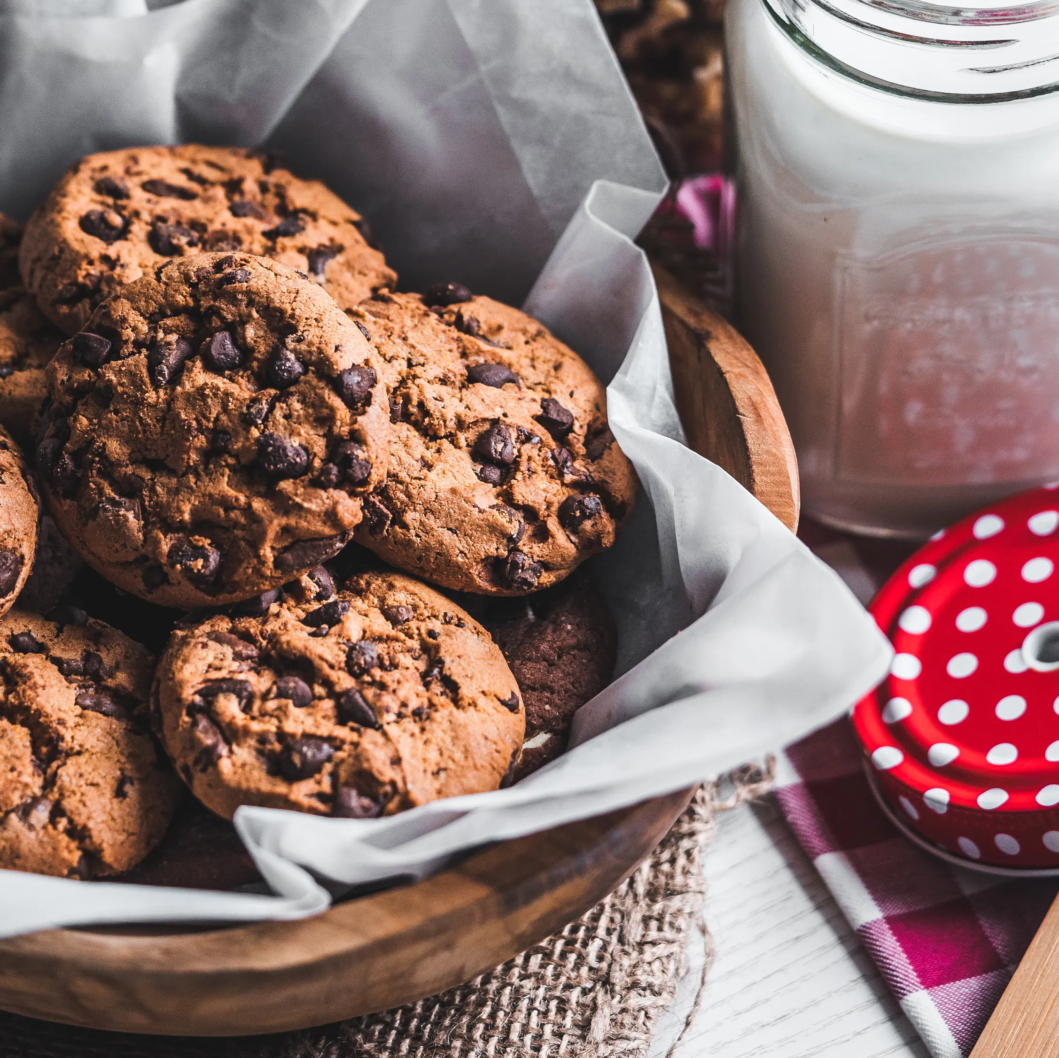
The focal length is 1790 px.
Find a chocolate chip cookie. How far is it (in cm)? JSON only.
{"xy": [184, 223], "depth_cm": 37.2}
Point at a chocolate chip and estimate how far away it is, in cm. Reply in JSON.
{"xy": [310, 551], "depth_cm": 31.9}
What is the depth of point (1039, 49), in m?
0.339
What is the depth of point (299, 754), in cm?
30.5
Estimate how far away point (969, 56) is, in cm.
34.1
